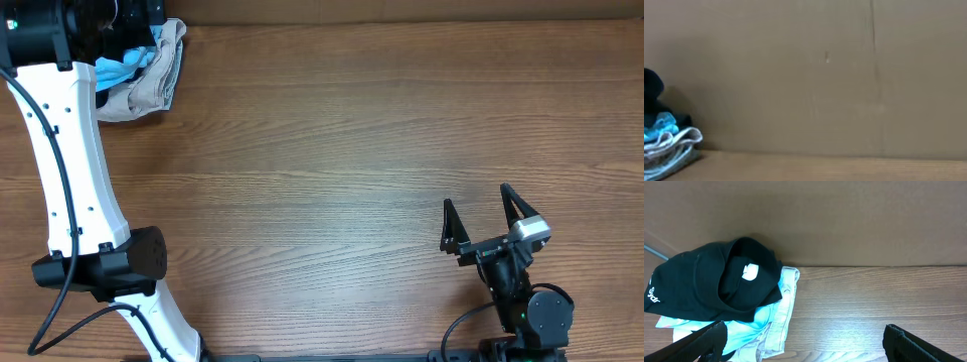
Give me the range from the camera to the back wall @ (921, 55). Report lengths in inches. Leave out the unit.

20.9

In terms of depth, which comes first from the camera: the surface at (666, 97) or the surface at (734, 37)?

surface at (734, 37)

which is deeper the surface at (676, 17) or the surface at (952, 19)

surface at (676, 17)

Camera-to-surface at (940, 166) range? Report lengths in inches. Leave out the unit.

21.8

